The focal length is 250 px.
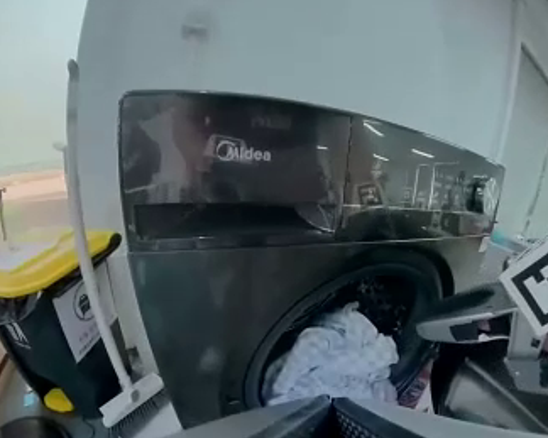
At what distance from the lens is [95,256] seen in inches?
26.94

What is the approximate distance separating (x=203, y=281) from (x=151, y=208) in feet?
0.27

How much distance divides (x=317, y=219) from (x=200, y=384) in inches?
9.68

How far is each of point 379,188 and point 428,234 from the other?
12.0 centimetres

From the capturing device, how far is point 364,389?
0.35 metres

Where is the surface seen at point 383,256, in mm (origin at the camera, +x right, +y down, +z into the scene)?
(137, 44, 301)

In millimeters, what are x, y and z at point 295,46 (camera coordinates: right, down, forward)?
(57, -660, 923)

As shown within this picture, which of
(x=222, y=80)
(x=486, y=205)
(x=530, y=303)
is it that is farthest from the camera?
(x=222, y=80)

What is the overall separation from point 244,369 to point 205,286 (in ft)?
0.44

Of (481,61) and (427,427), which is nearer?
(427,427)

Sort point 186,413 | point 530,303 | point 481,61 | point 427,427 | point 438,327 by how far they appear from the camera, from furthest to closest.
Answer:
point 481,61 > point 186,413 > point 438,327 > point 530,303 > point 427,427

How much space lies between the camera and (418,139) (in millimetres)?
269

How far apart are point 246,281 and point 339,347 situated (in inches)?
8.76

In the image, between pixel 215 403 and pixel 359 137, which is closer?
pixel 359 137

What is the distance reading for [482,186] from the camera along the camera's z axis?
1.092ft

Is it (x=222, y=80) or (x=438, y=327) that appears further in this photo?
(x=222, y=80)

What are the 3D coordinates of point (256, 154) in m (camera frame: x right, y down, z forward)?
(-0.016, -0.056, 0.228)

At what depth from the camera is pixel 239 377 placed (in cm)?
29.4

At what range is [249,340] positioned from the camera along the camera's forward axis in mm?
282

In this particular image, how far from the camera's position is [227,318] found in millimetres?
264

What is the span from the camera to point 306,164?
240mm

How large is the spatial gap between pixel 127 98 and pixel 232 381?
32.4 centimetres

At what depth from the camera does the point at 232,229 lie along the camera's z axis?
0.786 feet
